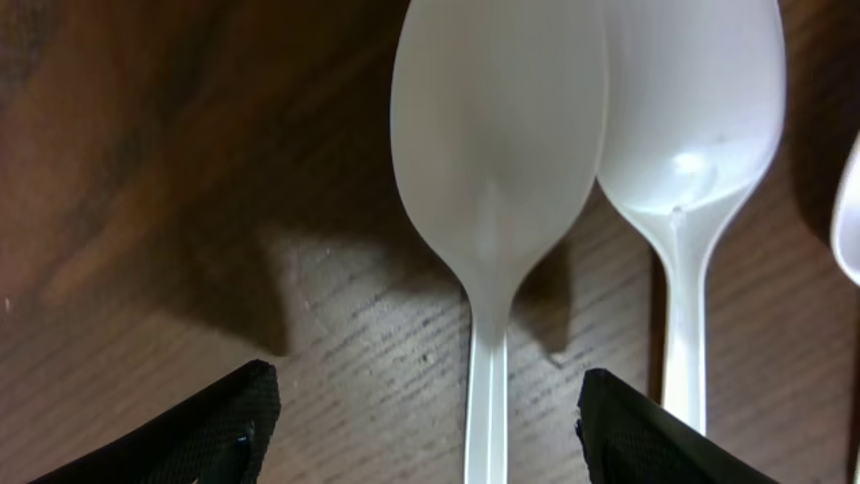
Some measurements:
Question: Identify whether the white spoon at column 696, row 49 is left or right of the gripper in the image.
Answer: From what I can see, right.

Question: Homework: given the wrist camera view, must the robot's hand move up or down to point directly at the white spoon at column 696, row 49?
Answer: Up, as the camera sees it.

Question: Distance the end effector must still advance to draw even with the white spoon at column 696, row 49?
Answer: It's 0.6 inches.

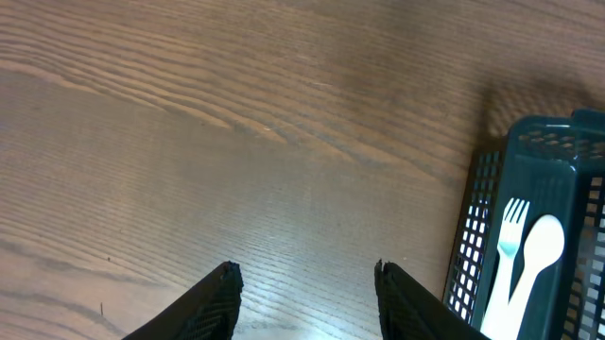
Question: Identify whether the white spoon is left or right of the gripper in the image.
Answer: From what I can see, right.

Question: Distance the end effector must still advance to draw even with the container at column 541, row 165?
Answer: It's 8.0 inches.

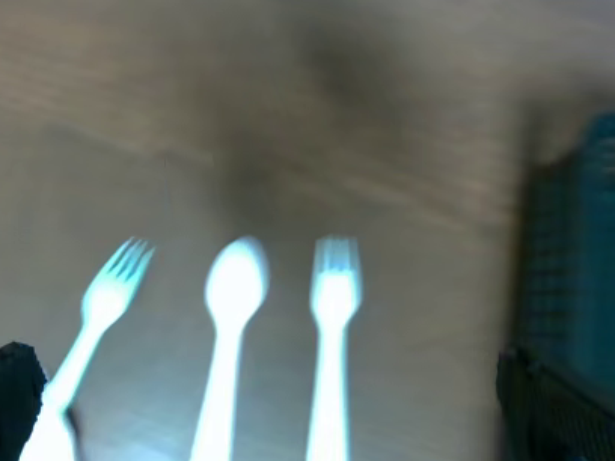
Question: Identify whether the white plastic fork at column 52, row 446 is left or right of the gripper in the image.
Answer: From what I can see, left.

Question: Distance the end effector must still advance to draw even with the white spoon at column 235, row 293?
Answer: It's 7.0 inches.

